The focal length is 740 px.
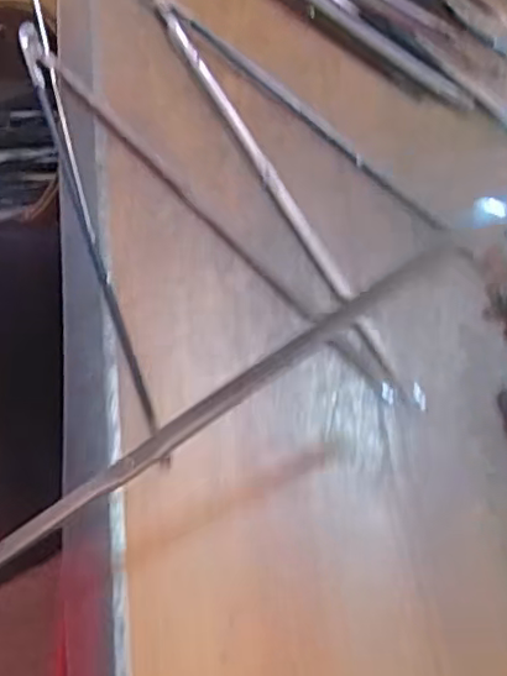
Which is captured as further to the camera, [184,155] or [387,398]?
[184,155]

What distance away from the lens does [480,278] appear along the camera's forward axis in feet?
0.822

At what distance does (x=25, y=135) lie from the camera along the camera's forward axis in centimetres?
90.6

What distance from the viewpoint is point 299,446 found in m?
0.233

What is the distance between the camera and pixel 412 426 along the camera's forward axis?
23.6cm

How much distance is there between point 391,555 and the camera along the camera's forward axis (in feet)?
0.746

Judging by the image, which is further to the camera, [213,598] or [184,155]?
[184,155]

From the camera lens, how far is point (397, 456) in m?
0.234

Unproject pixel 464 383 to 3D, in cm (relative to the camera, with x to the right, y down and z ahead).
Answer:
(6.6, 1.2, 24.0)

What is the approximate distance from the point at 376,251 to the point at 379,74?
0.237 feet

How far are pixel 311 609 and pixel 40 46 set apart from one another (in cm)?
21.1

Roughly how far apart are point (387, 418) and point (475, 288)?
5.4 centimetres

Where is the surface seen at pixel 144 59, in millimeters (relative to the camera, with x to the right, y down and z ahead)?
(-42, -108, 273)

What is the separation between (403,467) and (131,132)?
145 millimetres

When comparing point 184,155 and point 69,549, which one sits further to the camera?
point 184,155

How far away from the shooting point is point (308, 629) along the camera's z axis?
0.222m

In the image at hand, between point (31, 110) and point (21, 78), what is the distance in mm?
45

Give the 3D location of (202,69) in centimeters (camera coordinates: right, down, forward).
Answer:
(-1.9, -10.0, 26.3)

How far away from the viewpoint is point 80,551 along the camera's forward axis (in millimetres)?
223

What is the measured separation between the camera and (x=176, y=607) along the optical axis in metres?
0.223

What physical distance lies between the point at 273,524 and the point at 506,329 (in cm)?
9.6
